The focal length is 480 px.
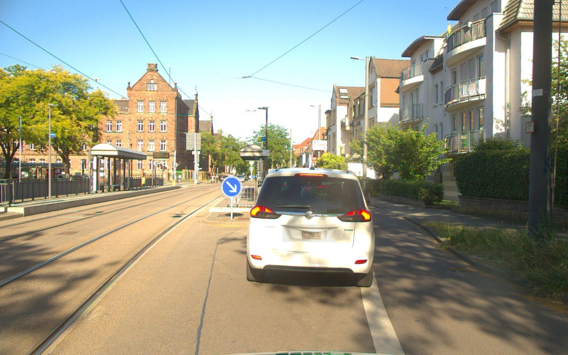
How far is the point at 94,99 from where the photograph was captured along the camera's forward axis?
56.0 metres

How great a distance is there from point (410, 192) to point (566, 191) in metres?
12.4

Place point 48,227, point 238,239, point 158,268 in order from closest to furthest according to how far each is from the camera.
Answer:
point 158,268, point 238,239, point 48,227

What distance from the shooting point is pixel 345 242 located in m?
6.24

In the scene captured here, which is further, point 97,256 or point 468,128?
point 468,128

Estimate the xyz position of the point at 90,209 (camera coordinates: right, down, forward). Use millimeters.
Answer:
(-8709, 1469, 20956)

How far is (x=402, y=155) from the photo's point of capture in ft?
98.8

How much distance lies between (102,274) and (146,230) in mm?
5871

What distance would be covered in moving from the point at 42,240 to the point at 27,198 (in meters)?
12.5

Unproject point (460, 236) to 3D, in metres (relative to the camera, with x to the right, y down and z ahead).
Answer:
(3.84, 1.31, 10.65)

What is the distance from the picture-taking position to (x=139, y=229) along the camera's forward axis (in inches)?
534

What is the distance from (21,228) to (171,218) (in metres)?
4.91

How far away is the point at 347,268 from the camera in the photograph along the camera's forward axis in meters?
6.26

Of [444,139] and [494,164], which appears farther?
[444,139]

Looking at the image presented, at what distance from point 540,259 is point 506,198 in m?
8.85

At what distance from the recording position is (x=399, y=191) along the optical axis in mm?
27148

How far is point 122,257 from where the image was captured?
8824mm

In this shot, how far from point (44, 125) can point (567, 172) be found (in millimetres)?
50859

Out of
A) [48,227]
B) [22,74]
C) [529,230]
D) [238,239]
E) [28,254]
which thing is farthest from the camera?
[22,74]

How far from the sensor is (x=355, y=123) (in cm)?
6307

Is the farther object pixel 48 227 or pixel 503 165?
pixel 503 165

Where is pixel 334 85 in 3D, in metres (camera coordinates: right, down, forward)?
(6.66, -12.35, 69.39)

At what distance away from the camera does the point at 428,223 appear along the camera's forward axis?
49.9ft
